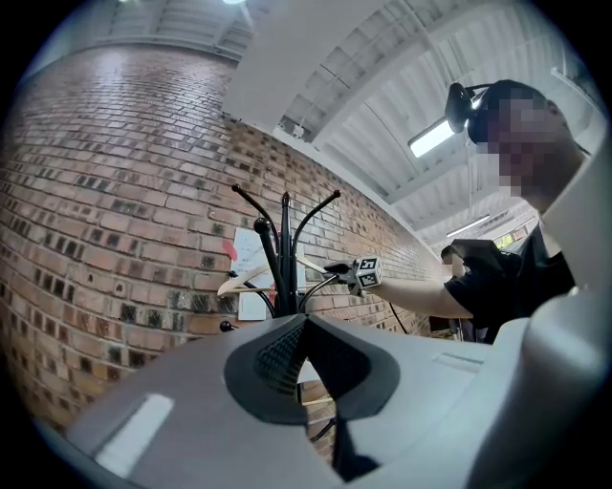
Operator: Depth ordering question: point (312,229) in front of the rack at (284,257) relative to the camera? (yes/no)
Robot: no
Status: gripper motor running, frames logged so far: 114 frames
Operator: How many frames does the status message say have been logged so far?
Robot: The status message says 114 frames have been logged so far.
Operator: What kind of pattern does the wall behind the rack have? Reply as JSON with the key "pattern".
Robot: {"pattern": "brick"}
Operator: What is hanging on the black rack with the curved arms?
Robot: A pale hanger-like object is hanging on the black rack.
Operator: What's the depth of point (353,125) in this frame?
Robot: approx. 1155 millimeters
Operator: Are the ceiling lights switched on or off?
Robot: The ceiling lights are switched on.
